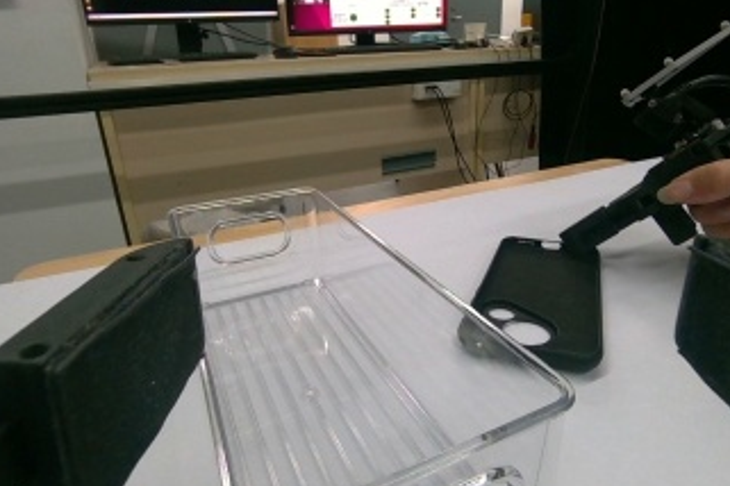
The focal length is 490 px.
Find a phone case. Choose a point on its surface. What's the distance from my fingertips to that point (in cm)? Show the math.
Where the fingertips would meet: pixel (427, 256), depth ≈ 11.4 cm
Phone case: pixel (540, 291), depth ≈ 34.3 cm
Forward = object depth - fingertip depth = 34.3 - 11.4 = 22.9 cm
Right of the fingertips ≈ 9.8 cm
Down from the fingertips ≈ 4.0 cm
Distance = √(forward² + right² + down²) = √(22.9² + 9.8² + 4.0²) = 25.2 cm
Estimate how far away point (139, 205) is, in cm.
138.6
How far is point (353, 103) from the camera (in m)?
1.549
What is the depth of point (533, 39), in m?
1.784
